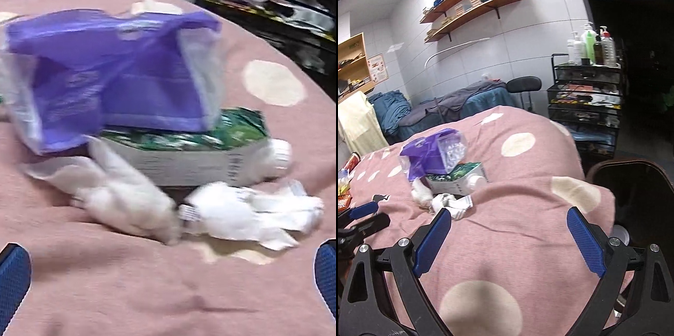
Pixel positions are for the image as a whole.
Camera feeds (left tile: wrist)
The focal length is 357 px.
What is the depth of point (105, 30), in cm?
19.3
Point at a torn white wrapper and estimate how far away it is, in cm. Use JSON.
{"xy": [264, 212], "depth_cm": 20.5}
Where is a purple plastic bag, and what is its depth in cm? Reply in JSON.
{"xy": [109, 68], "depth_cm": 20.9}
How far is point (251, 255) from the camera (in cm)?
18.8
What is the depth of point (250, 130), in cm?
23.7
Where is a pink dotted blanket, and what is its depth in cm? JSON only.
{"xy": [113, 324], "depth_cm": 13.3}
